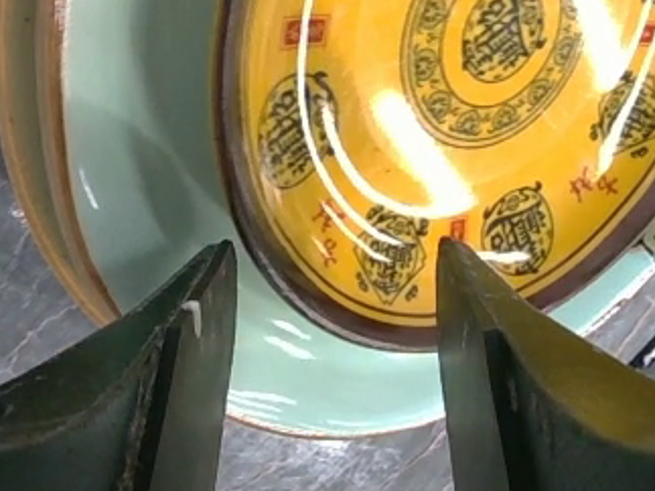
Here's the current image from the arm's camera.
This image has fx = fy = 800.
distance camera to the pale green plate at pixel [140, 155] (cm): 13.3
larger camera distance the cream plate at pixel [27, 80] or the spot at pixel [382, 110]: spot at pixel [382, 110]
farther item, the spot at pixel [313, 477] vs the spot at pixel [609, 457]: spot at pixel [313, 477]
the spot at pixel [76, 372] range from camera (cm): 8.9
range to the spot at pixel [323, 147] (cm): 15.8
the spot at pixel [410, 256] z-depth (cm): 18.5
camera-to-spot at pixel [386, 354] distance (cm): 18.4
